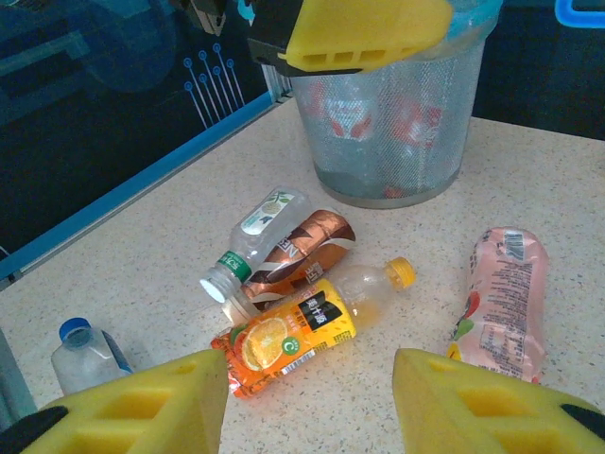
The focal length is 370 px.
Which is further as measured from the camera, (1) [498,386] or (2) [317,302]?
(2) [317,302]

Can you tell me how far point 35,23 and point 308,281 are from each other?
54.4 cm

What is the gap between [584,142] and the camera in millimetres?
511

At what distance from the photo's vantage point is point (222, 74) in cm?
77.9

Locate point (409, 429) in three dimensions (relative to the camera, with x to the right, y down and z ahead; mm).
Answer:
(24, 44, 82)

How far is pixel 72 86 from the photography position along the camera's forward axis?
592 mm

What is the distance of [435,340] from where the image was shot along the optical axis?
0.35 meters

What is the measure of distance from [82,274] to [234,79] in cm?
51.0

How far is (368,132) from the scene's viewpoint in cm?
42.1

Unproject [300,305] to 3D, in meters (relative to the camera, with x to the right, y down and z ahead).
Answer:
(-0.003, 0.068, 0.339)

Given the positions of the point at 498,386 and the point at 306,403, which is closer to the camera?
the point at 498,386

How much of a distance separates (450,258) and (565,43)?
0.33 meters

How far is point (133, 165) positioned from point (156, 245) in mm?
257

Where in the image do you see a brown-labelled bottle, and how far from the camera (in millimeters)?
(307, 246), 396 millimeters

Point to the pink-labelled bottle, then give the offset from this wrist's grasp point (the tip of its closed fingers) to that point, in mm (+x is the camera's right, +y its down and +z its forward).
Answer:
[501,303], offset (159, 24, 205)

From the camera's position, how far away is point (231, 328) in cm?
33.8

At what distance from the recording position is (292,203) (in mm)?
455

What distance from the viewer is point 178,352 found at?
39.7 centimetres

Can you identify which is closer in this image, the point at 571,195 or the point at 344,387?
the point at 344,387

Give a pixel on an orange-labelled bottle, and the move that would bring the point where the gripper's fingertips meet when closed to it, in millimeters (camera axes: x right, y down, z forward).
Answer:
(302, 326), offset (-2, 50, 234)

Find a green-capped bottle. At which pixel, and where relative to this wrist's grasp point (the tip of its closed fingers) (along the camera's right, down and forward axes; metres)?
(250,237), offset (-0.062, -0.026, 0.333)
